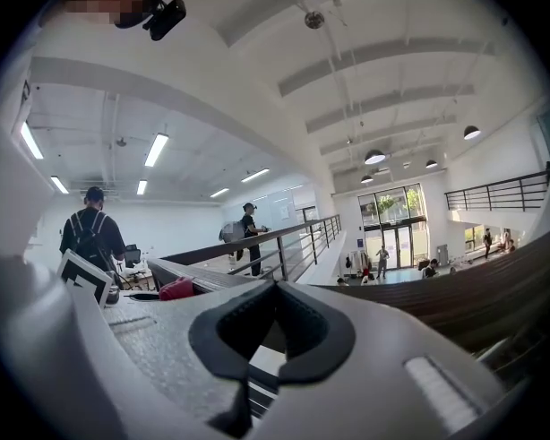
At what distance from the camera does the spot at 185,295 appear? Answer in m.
Looks like 0.186m.
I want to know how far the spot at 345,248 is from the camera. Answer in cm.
Somewhere near 664.7cm.
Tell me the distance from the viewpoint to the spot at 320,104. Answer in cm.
Approximately 255.1cm.
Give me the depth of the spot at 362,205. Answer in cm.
I'd say 622.1cm.
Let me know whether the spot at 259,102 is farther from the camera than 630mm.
yes
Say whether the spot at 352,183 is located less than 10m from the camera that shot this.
yes
